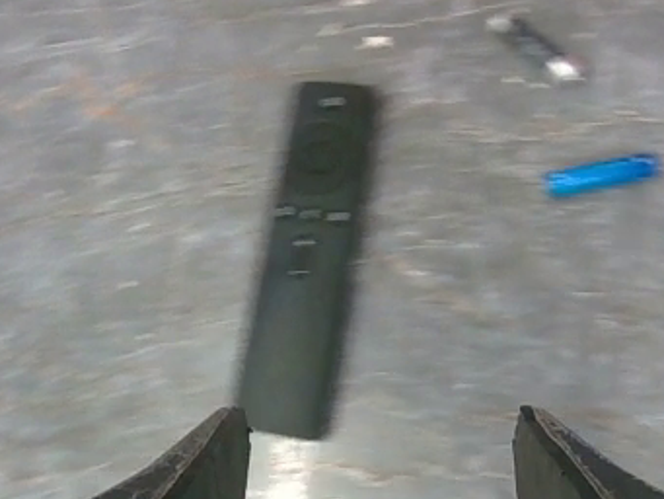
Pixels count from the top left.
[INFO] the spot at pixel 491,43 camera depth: 335 mm.
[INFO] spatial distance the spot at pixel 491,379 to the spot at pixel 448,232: 63 mm.
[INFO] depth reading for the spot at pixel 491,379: 294 mm.
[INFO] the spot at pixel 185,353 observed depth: 333 mm.
